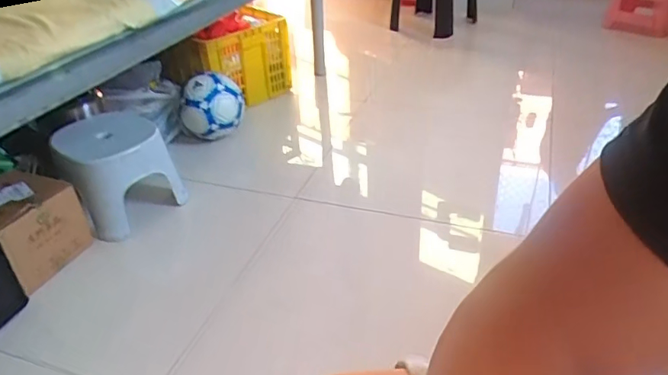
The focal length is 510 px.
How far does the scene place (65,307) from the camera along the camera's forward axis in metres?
1.080

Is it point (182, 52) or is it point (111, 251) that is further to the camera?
point (182, 52)

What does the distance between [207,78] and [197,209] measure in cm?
37.2

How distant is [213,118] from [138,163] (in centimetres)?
30.3

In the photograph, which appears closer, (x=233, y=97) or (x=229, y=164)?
(x=233, y=97)

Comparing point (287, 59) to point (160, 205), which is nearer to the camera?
point (160, 205)

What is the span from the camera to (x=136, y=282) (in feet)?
3.946

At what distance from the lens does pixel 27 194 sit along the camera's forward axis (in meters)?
1.045

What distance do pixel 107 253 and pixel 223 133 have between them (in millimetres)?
475

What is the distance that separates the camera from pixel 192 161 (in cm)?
161.5

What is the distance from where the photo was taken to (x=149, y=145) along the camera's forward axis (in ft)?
3.849

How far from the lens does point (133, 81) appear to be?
4.697 ft

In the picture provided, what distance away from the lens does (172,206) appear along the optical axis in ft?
4.093

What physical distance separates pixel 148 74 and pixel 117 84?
99mm

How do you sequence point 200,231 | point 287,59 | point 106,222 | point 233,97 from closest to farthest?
point 106,222, point 200,231, point 233,97, point 287,59

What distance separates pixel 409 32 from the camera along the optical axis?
6.681 ft

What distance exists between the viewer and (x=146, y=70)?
1478 mm

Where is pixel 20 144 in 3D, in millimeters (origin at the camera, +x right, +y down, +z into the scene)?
(-772, -106, 1255)

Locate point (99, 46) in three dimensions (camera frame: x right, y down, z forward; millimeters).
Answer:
(-417, -250, 908)

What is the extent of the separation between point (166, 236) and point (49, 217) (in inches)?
10.71

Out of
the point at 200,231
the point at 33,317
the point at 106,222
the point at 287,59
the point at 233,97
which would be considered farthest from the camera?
the point at 287,59

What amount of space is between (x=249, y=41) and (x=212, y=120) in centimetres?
29.8

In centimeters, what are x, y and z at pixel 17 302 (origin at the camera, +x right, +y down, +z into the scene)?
(-61.5, 22.3, 99.3)
